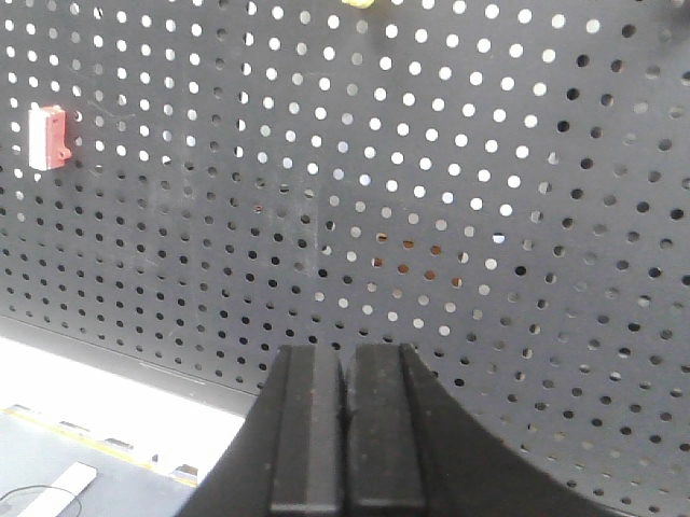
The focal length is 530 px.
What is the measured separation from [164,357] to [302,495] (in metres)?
0.346

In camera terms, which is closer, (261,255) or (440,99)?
(440,99)

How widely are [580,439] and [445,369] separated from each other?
8.9cm

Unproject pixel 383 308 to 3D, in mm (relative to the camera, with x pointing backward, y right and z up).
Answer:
(-330, 24, -41)

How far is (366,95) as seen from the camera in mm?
296

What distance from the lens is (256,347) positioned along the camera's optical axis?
364 millimetres

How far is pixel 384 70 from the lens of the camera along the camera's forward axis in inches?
11.42

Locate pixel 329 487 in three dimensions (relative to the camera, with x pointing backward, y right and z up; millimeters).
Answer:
(-70, -2, -32)

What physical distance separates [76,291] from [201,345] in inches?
3.98

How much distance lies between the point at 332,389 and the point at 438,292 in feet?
0.758

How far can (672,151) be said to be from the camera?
0.268m

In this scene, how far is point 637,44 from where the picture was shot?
259mm

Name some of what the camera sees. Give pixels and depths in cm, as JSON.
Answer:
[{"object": "red switch", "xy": [46, 138], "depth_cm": 34.3}]

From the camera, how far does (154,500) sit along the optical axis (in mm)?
1312

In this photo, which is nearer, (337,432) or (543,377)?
(337,432)

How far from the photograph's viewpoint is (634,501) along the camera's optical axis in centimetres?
32.8

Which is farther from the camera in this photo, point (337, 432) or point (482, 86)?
point (482, 86)

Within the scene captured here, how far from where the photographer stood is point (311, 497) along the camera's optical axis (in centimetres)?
6.8
